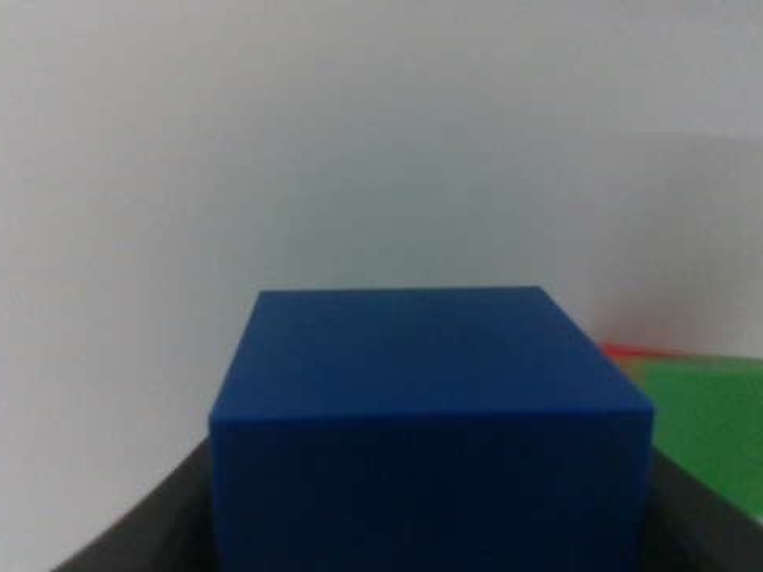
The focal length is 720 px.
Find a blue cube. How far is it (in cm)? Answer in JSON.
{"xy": [431, 423], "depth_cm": 9.0}
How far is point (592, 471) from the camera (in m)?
0.093
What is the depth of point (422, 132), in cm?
31.9
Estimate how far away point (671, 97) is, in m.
0.333
